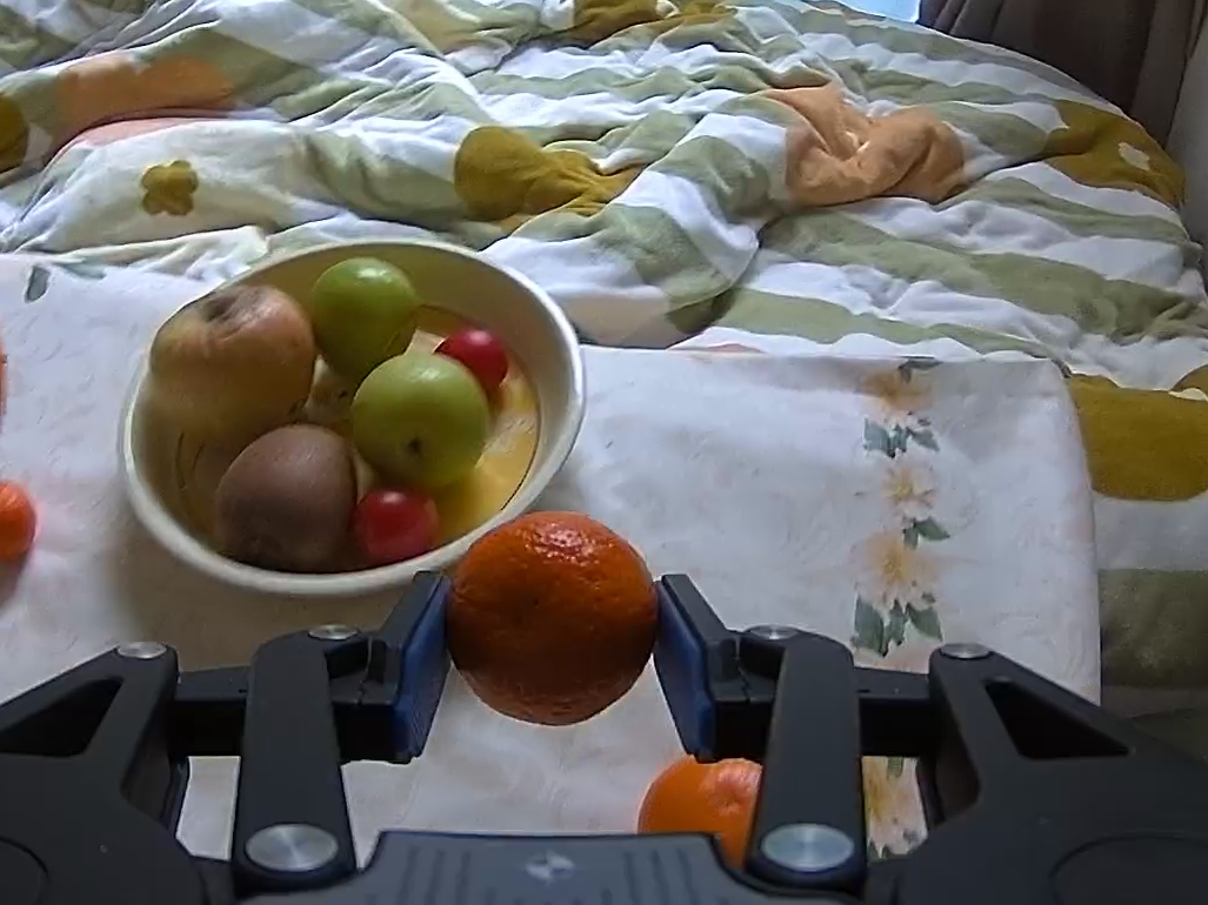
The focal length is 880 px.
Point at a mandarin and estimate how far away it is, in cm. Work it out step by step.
Location: (549, 600)
Edge pixels: (551, 513), (551, 724)
Apparent size = 724 - 513 = 211 px
True size ≈ 3.2 cm
Distance = focal length * true size / apparent size = 880 * 3.2 / 211 = 13.3 cm
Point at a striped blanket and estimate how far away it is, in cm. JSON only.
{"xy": [171, 101], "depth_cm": 91.6}
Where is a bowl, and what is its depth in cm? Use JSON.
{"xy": [459, 281], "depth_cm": 41.4}
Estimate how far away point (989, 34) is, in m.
1.174
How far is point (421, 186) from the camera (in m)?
0.791
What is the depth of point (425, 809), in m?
0.264
